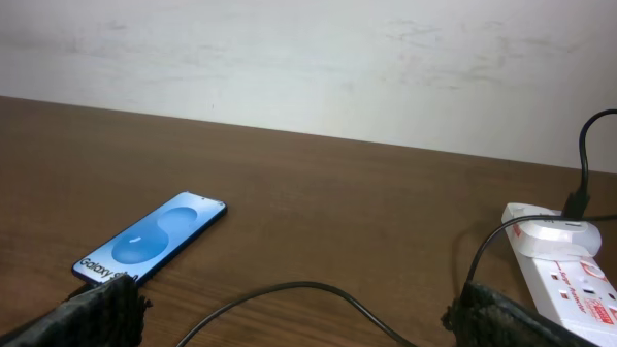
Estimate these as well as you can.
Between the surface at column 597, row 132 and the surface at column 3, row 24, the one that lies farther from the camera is the surface at column 3, row 24.
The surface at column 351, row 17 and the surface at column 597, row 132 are 17.1 in apart.
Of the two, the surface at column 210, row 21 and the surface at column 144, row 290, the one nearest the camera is the surface at column 144, row 290.
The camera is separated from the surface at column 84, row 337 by 2.8 in.
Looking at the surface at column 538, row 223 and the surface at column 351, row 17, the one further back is the surface at column 351, row 17.
